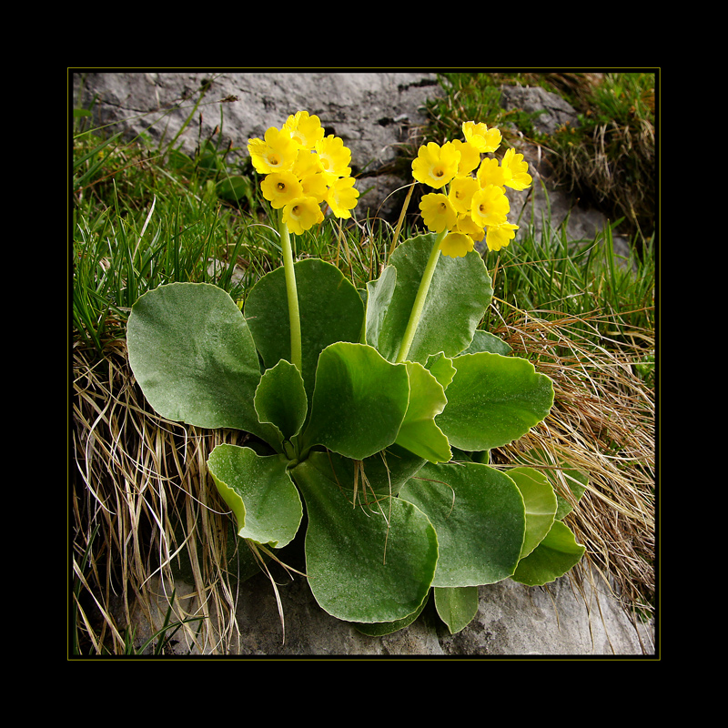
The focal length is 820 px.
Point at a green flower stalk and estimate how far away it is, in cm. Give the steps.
Location: (302, 189)
Edge pixels: (298, 369), (304, 111)
Span in pixels = sqrt((304 - 298)**2 + (369 - 111)**2) = 258 px
Physical span ~ 8.9 cm
Depth = focal length * physical span / span in pixels = 820 * 8.9 / 258 = 28.3 cm
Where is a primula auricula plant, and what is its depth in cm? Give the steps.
Location: (368, 392)
Edge pixels: (280, 130), (451, 629)
Span in pixels = sqrt((451 - 280)**2 + (629 - 130)**2) = 527 px
Physical span ~ 20.1 cm
Depth = focal length * physical span / span in pixels = 820 * 20.1 / 527 = 31.3 cm
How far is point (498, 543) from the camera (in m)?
0.303
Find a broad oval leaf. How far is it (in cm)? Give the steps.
Location: (365, 551)
Edge pixels: (294, 468), (414, 611)
Span in pixels = sqrt((414 - 294)**2 + (611 - 468)**2) = 187 px
Physical span ~ 6.8 cm
Depth = focal length * physical span / span in pixels = 820 * 6.8 / 187 = 29.8 cm
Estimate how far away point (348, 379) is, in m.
0.303
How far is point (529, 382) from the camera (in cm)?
31.6
